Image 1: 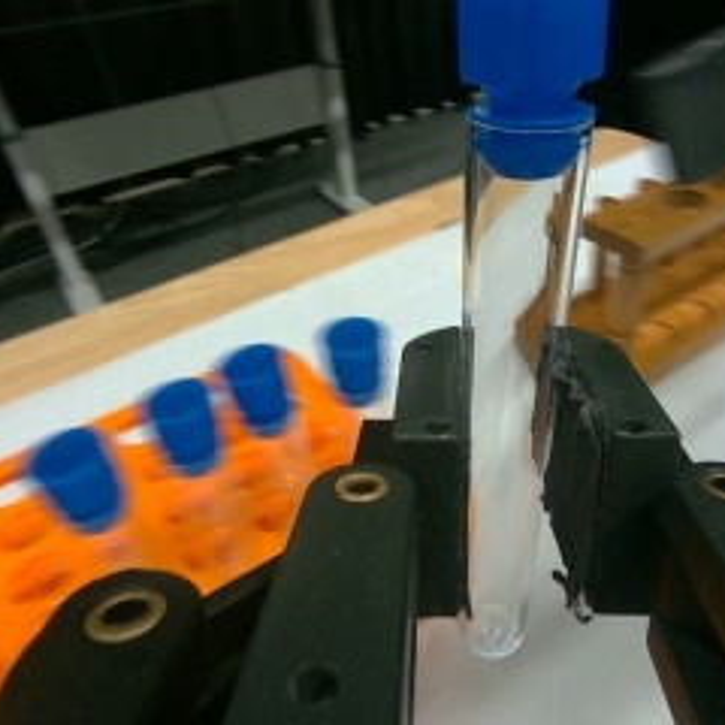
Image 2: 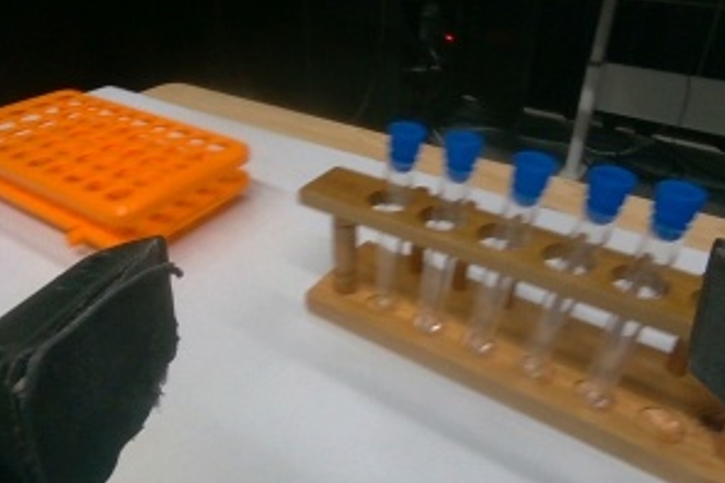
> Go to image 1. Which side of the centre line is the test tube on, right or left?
right
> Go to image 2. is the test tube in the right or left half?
right
